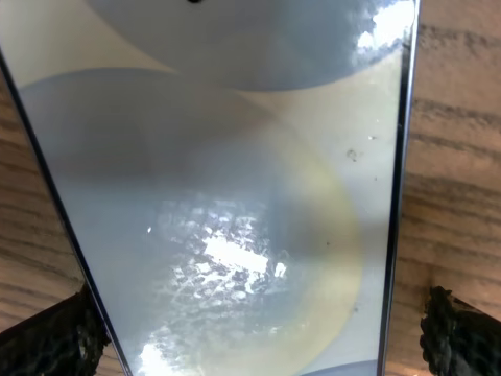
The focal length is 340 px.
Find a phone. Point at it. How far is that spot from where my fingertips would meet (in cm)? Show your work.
Where the fingertips would meet: pixel (265, 308), depth ≈ 9.5 cm
Phone: pixel (213, 110), depth ≈ 6.9 cm
Ahead = object depth - fingertip depth = 6.9 - 9.5 = -2.6 cm
Right of the fingertips ≈ -1.0 cm
Down from the fingertips ≈ -5.0 cm
Total distance = √(ahead² + right² + down²) = √((-2.6)² + (-1.0)² + (-5.0)²) = 5.7 cm
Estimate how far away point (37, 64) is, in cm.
6.7
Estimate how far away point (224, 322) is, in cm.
9.1
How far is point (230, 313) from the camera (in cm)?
9.0
